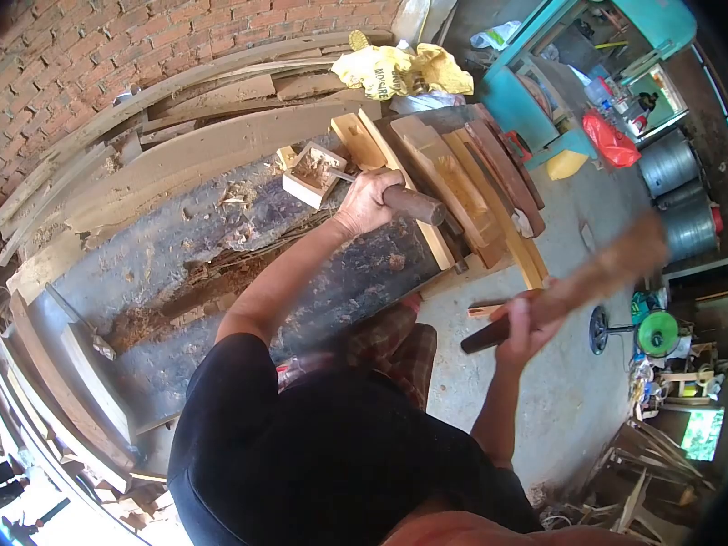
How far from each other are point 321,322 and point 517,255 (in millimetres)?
512

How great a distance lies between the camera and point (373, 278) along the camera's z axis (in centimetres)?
54.3

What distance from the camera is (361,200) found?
1.272ft

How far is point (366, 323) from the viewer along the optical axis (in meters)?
0.63

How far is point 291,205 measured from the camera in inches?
20.67

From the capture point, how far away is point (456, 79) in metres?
1.16

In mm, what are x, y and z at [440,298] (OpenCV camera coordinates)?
(365, 118, 1297)

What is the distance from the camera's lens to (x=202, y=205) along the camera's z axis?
47.6cm

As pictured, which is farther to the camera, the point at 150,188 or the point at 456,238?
the point at 150,188

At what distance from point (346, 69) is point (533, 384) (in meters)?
2.01

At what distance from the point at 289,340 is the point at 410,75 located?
1228 millimetres

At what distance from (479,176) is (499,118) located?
3.376 ft

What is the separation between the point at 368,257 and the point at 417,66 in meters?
1.06

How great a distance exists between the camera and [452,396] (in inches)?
49.69

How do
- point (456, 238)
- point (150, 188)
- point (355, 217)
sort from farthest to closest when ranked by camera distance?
1. point (150, 188)
2. point (456, 238)
3. point (355, 217)

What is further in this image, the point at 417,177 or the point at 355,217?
the point at 417,177

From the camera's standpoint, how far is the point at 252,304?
1.087ft

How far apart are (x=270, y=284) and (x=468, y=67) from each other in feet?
7.19

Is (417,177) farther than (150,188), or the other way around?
(150,188)

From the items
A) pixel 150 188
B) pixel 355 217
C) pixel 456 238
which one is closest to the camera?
pixel 355 217

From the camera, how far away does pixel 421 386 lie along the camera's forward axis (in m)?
0.62

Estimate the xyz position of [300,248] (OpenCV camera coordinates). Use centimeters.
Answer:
(-8.6, -3.3, 37.3)

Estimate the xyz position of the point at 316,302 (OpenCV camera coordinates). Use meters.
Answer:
(-0.087, 0.054, 0.509)
